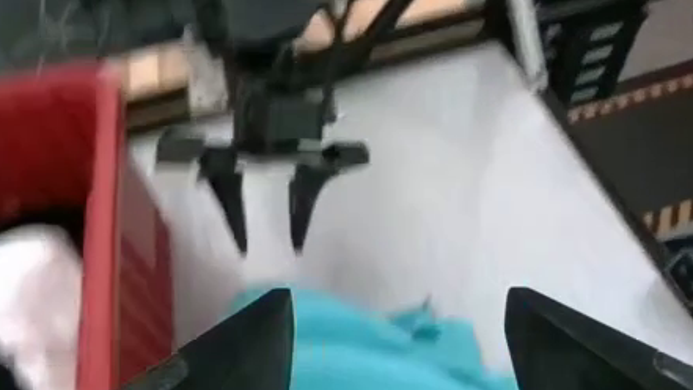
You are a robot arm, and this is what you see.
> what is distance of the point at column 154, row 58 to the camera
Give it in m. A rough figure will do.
0.83 m
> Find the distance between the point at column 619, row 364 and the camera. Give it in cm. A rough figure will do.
7 cm
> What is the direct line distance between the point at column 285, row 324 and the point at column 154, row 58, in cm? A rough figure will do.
83 cm
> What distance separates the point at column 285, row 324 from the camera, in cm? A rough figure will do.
9 cm
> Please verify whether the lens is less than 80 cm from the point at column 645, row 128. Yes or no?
No
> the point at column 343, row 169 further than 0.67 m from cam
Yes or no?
No
